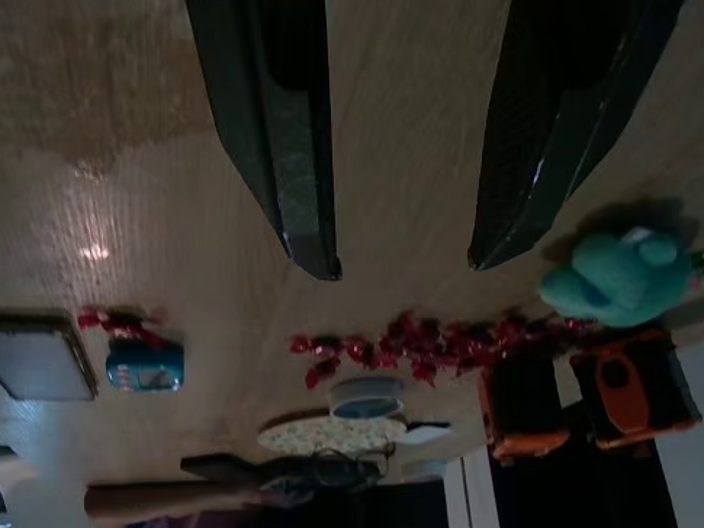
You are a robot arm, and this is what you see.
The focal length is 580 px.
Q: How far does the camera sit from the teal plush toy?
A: 33.7 cm
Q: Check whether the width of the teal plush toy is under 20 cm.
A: yes
